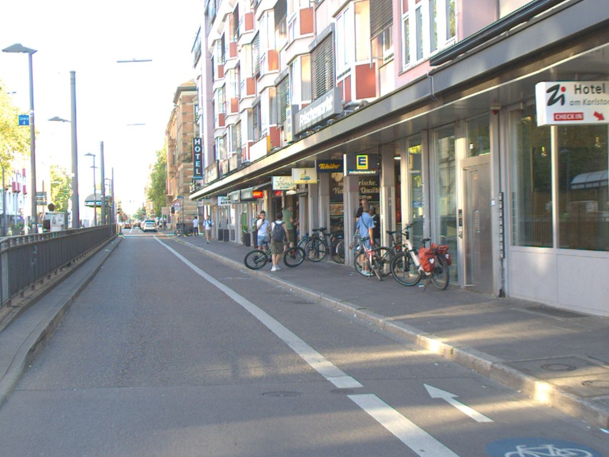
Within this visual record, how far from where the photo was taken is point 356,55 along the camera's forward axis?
71.1 feet

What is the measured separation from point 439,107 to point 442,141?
3270 mm

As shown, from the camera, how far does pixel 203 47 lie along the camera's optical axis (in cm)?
6101

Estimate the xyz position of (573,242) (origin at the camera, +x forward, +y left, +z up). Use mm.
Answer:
(13765, -4450, -214)

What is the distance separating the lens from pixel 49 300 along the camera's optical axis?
47.4ft

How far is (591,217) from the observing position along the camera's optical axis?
45.4 ft

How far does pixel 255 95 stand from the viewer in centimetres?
4007

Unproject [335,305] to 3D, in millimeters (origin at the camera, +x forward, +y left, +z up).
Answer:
(14780, -554, -1307)

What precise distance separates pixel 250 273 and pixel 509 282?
42.6ft

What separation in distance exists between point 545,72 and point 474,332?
315 centimetres

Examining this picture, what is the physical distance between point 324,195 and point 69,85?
9.98 meters

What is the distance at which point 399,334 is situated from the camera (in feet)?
36.9

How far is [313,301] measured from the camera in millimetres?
15961

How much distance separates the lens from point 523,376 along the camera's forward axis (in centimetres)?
763

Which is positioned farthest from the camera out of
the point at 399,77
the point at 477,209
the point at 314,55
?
the point at 314,55

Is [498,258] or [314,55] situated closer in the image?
[498,258]

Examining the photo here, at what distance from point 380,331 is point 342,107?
10.8 m

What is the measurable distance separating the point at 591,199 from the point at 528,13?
4642 millimetres

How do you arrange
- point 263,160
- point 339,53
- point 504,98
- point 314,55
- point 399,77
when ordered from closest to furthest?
1. point 504,98
2. point 399,77
3. point 339,53
4. point 314,55
5. point 263,160

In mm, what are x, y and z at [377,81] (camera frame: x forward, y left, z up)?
(20204, -1770, 3413)

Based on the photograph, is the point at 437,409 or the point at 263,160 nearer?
the point at 437,409

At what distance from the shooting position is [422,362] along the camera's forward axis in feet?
29.6
